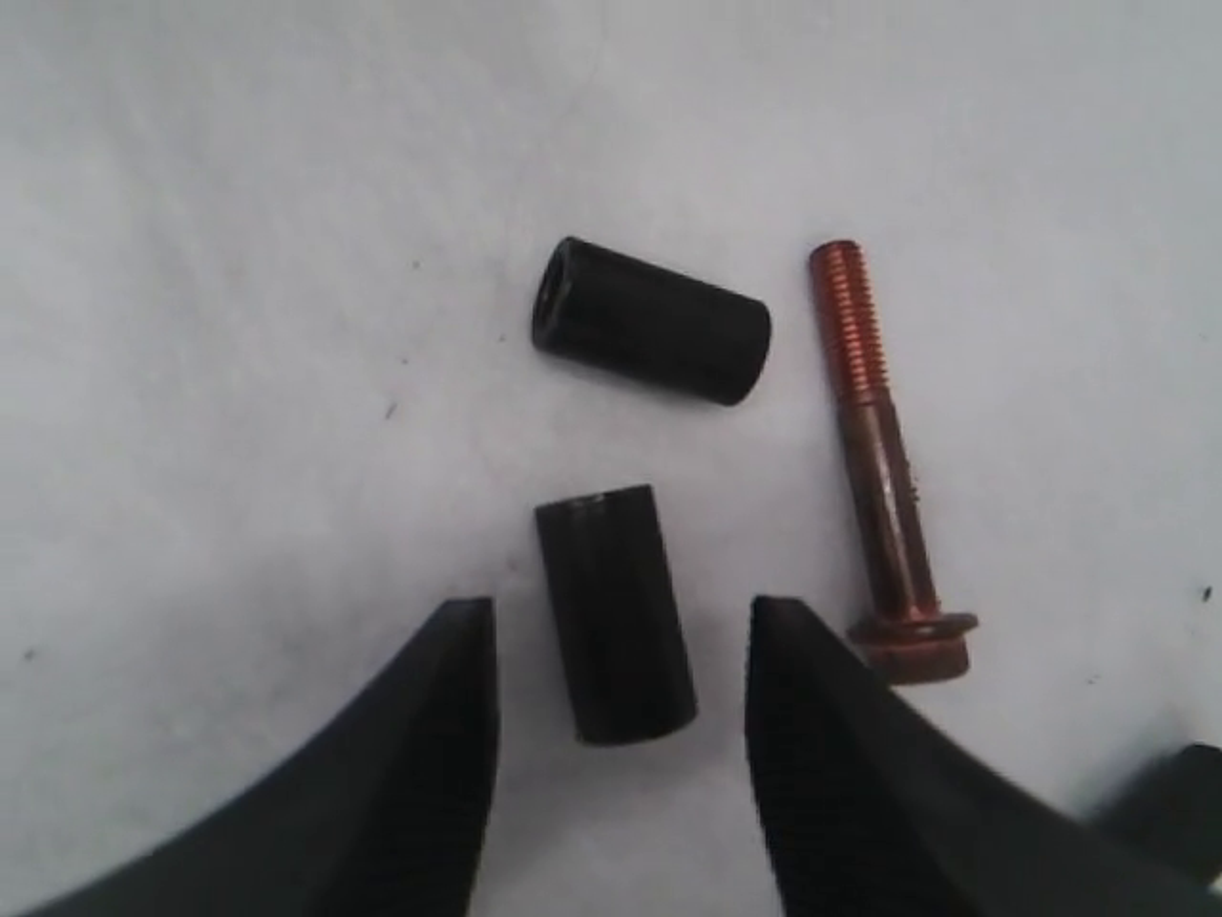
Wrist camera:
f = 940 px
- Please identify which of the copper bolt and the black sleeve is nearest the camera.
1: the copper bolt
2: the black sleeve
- 2
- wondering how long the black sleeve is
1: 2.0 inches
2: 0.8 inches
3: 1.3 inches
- 3
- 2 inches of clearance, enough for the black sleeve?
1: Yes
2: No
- 1
